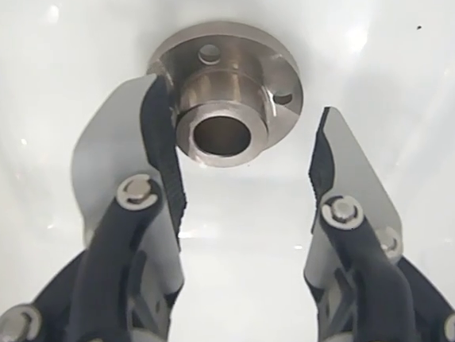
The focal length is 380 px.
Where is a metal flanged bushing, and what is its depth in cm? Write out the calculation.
Position in the image: (225, 99)
Opposite edges: (203, 23), (258, 155)
Size in pixels = sqrt((258 - 203)^2 + (155 - 23)^2) = 143 px
True size: about 4.8 cm
Distance from the camera = focal length * true size / size in pixels = 380 * 4.8 / 143 = 12.8 cm
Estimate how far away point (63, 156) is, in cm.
16.3
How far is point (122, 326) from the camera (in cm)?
6.4
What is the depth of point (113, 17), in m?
0.120
